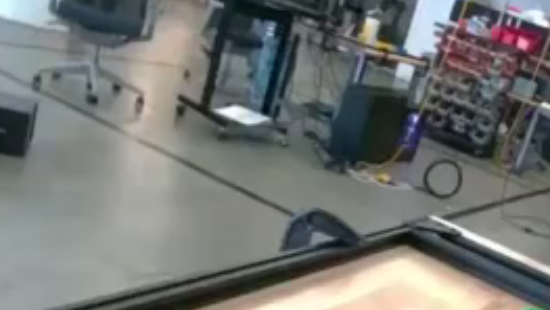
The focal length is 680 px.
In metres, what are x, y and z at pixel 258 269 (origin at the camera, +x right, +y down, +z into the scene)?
(-0.013, 0.095, 0.572)

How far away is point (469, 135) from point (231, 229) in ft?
6.72

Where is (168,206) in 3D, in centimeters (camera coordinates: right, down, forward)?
(-36.2, 18.7, 253.5)

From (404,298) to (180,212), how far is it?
6.311 feet

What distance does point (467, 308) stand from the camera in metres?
0.63

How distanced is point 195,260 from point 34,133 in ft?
3.87

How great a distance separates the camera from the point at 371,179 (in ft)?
11.15

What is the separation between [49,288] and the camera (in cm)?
183.6

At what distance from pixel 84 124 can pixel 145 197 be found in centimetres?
82.1

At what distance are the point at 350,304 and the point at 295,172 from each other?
261.8 centimetres

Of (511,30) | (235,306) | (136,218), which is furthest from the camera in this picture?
(511,30)

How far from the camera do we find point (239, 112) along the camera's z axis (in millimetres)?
3551

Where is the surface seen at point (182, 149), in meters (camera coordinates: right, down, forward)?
(-0.385, -0.015, 3.170)

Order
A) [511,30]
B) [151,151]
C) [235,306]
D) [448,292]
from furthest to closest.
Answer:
[511,30], [151,151], [448,292], [235,306]

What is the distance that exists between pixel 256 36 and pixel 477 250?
2972 millimetres

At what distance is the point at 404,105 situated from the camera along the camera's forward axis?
3.52m

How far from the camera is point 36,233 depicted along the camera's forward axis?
2.12 m

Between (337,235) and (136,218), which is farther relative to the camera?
(136,218)

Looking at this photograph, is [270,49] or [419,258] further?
[270,49]

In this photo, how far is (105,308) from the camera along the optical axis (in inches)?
18.12

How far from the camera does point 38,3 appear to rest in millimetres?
4225

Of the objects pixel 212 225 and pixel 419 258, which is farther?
pixel 212 225

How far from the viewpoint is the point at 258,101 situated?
3638 mm
